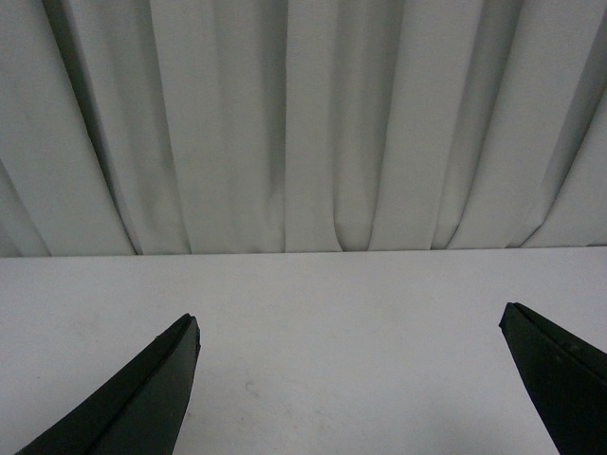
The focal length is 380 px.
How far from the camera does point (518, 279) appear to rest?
53.9cm

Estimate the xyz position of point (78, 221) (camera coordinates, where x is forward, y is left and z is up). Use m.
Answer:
(0.545, 0.328, 0.016)

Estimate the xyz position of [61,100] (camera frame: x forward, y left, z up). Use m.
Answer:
(0.440, 0.286, 0.156)

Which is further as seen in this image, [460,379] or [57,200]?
[57,200]

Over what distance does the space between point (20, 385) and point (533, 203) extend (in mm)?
671

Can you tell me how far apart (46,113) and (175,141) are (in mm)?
152

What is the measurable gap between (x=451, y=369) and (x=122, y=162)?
468 mm

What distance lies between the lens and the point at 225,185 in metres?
0.506

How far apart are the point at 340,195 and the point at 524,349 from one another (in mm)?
450

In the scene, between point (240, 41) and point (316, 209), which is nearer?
point (240, 41)

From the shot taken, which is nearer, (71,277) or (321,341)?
(321,341)

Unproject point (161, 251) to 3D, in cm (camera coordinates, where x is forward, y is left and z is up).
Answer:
(58.5, 22.1, -3.0)

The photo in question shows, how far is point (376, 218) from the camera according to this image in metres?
0.552

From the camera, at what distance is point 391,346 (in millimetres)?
435

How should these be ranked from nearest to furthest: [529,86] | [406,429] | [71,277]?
[406,429], [529,86], [71,277]

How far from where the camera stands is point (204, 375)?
39.9 centimetres

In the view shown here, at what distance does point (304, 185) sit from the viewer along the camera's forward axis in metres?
0.506

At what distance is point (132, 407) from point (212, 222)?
1.611 feet

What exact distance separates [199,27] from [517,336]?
0.418 m

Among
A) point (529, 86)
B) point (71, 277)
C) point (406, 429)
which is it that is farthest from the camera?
point (71, 277)

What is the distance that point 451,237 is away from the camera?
1.928ft

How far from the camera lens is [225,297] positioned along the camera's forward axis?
0.510 meters

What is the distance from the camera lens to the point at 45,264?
57.1 cm
